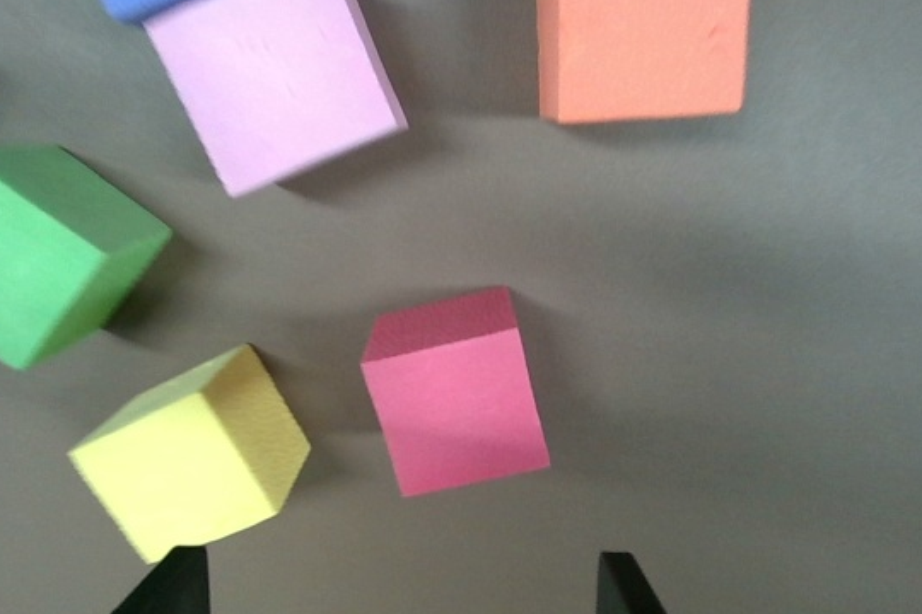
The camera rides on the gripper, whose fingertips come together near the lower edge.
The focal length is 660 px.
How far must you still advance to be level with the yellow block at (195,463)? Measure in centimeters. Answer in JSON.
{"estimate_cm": 9.6}
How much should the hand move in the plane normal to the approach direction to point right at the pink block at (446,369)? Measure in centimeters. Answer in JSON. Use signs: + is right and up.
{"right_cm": 1.0, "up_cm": 4.2}
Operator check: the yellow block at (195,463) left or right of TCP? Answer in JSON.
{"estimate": "left"}
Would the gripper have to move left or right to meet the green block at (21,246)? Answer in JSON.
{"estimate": "left"}
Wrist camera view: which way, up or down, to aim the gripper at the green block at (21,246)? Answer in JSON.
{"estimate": "up"}
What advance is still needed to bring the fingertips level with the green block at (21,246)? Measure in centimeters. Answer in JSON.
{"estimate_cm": 7.6}
